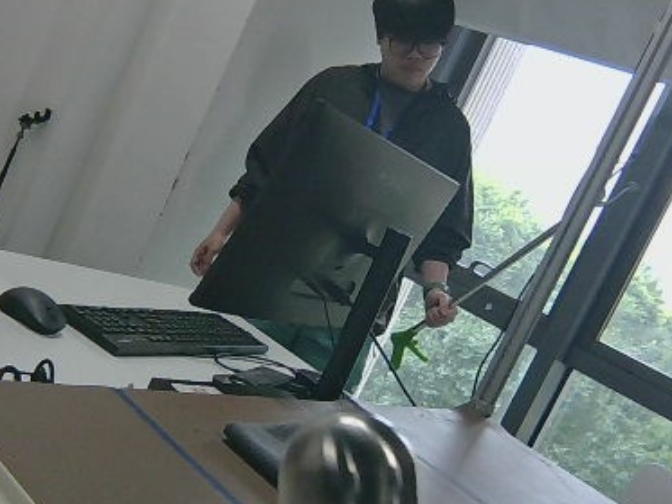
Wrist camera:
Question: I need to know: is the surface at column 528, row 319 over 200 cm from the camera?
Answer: No

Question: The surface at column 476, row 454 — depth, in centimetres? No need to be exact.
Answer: 118

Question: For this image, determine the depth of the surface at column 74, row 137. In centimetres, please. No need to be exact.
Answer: 258

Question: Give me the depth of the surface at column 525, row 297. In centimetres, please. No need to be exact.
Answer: 142

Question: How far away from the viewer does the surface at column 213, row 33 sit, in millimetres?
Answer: 2369

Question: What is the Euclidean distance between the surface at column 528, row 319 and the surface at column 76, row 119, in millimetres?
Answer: 1694

